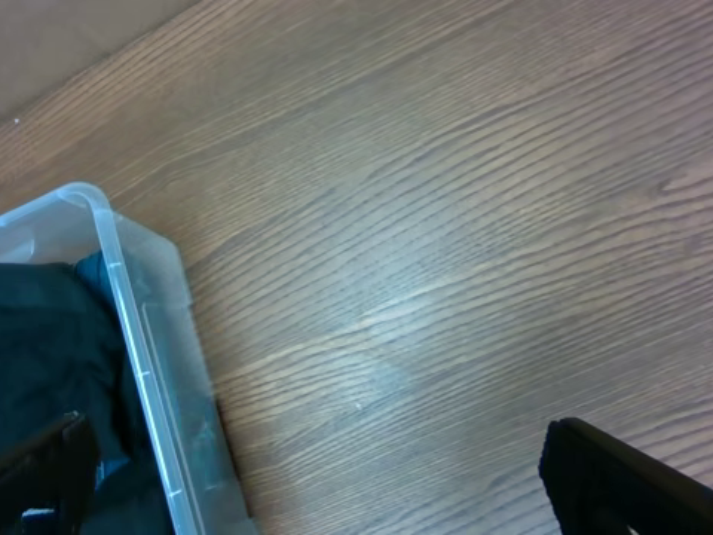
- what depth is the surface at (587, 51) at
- Looks like 43.1 centimetres.
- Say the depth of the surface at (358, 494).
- Approximately 41.8 centimetres.
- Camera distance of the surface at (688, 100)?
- That's 41.3 centimetres.
